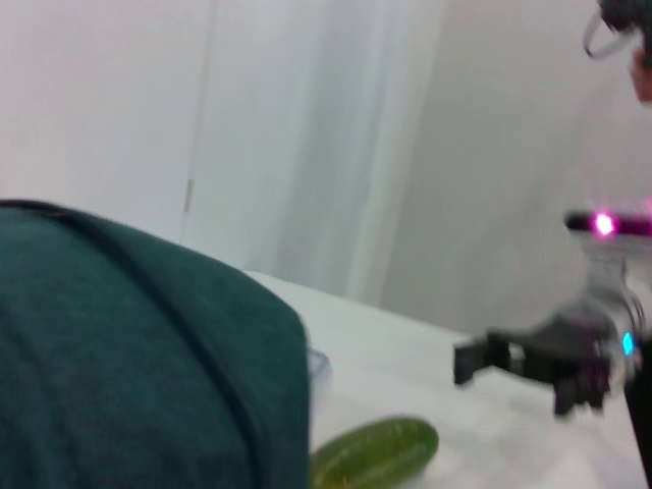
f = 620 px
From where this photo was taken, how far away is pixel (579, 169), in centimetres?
Roughly 155.7 cm.
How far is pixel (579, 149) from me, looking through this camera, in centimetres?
Roughly 155.4 cm.
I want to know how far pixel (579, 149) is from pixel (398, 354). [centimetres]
They're about 102.3 cm apart.
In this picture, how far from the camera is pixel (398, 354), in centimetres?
Estimated at 77.6 cm.
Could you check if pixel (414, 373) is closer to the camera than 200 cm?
Yes
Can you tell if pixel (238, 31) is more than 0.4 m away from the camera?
Yes
